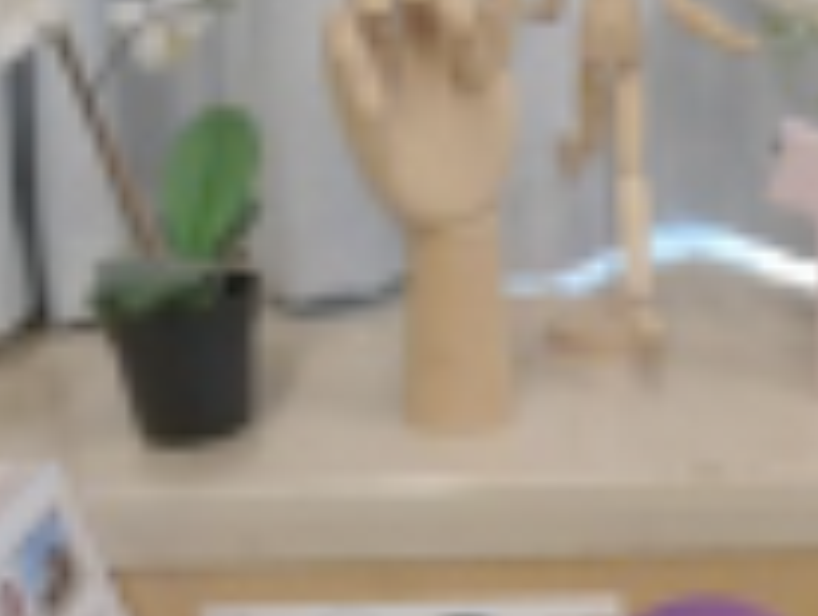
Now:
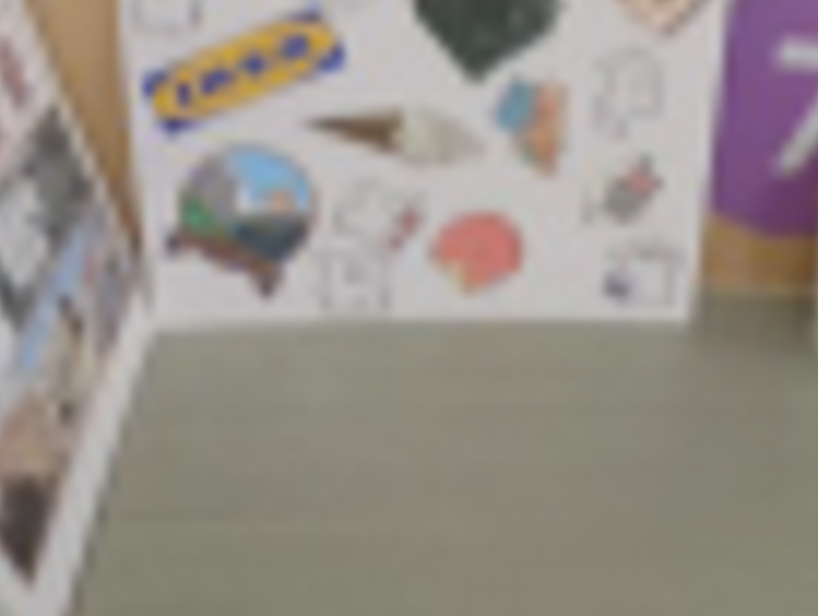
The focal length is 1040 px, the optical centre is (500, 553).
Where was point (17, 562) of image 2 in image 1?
out of view
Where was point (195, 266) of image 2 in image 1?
out of view
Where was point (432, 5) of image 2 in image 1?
out of view
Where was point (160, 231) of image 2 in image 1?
out of view
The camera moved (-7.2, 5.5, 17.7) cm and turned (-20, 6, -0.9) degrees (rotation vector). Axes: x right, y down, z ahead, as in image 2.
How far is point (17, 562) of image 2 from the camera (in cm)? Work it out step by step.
Same point in image 1: out of view, so can't triangulate
Estimated depth ≈ 26.6 cm
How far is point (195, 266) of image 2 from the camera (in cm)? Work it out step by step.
Same point in image 1: out of view, so can't triangulate
Estimated depth ≈ 36.7 cm
